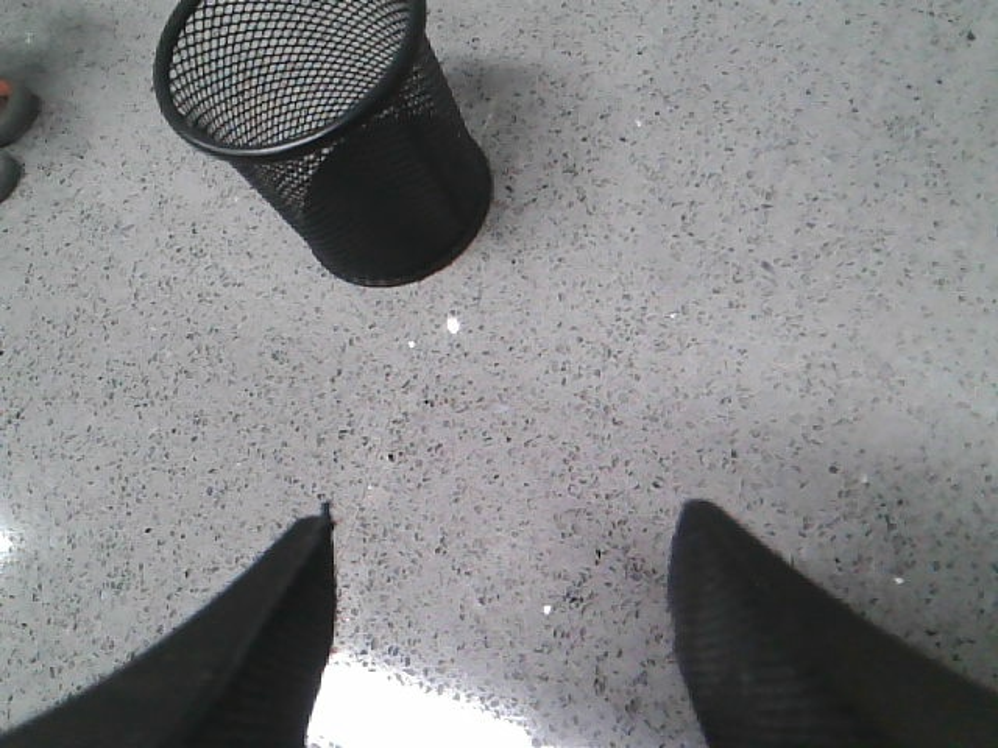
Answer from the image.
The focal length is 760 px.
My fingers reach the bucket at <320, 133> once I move 51 millimeters left, 54 millimeters up and 128 millimeters forward.
